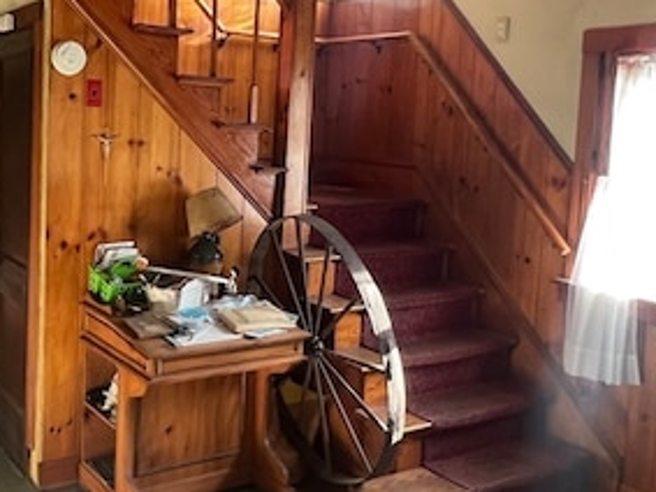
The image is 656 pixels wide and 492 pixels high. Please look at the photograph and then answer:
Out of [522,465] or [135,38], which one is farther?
[522,465]

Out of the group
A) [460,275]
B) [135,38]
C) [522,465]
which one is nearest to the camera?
[135,38]

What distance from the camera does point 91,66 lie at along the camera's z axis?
3.26m

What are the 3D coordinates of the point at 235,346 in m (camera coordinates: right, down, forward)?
(-0.36, 0.38, 3.03)

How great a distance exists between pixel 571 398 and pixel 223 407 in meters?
1.60

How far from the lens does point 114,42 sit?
305 cm

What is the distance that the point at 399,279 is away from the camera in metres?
4.12

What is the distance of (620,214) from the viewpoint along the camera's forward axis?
355 centimetres

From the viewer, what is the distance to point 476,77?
420cm

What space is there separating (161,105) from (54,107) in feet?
1.55

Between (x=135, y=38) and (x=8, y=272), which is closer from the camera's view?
(x=135, y=38)

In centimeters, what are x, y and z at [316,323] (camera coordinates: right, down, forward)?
(-6, 32, 338)

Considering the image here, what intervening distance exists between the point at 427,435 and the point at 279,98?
159 centimetres

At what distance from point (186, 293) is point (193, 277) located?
14cm

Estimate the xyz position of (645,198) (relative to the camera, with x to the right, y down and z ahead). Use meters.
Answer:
(1.32, -0.21, 3.49)

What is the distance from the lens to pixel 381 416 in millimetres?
3293

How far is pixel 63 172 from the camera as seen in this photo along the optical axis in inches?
129

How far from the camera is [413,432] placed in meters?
3.41

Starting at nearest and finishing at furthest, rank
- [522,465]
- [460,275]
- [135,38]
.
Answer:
1. [135,38]
2. [522,465]
3. [460,275]

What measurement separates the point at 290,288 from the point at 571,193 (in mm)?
1384

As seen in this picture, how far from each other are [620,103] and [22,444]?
10.0 feet

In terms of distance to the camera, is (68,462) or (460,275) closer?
(68,462)

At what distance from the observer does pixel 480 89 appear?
4174 millimetres
